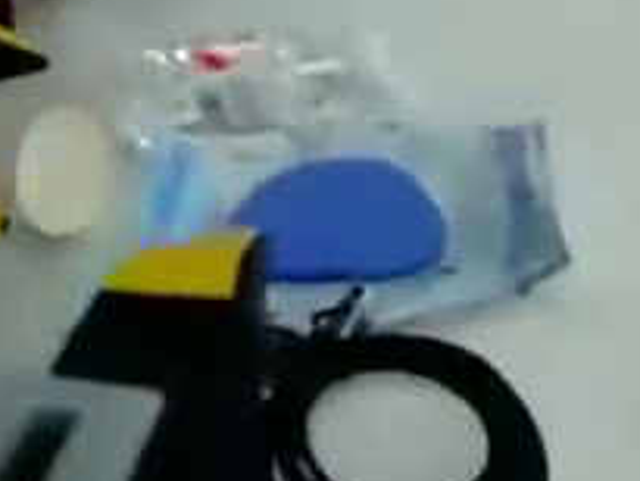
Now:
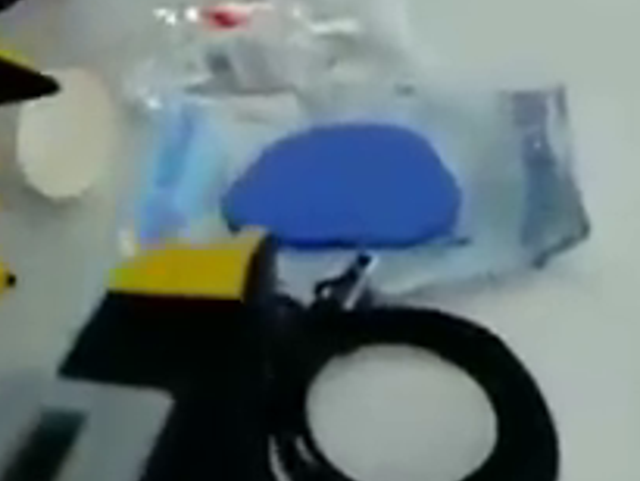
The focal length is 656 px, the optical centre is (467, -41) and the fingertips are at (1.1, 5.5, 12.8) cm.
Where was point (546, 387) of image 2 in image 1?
[534, 409]
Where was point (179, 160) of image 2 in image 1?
[173, 198]
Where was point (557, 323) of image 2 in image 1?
[543, 348]
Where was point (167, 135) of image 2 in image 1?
[159, 174]
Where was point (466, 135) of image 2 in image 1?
[450, 170]
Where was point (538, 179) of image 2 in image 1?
[520, 211]
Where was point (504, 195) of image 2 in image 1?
[487, 226]
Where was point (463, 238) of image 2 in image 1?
[449, 268]
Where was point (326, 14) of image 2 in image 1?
[313, 54]
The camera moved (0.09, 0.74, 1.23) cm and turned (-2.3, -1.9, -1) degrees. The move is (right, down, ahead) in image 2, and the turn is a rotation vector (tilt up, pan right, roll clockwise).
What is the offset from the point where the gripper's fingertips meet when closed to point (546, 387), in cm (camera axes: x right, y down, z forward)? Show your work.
In image 1: (534, 409)
Lens distortion: too large to triangulate
Depth: about 19.6 cm
Right of the camera: about 2.8 cm
Down from the camera: about 15.2 cm
From the fingertips = (right, down, depth) - fingertips = (2.8, 15.2, 19.6) - (1.1, 5.5, 12.8) = (1.7, 9.7, 6.8) cm
Between the fingers? no
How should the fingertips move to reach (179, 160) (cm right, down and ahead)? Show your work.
In image 1: (173, 198)
Lens distortion: too large to triangulate
Depth: about 29.5 cm
Right of the camera: about -14.4 cm
Down from the camera: about 10.1 cm
From the fingertips = (right, down, depth) - fingertips = (-14.4, 10.1, 29.5) - (1.1, 5.5, 12.8) = (-15.5, 4.6, 16.7) cm
Between the fingers? no
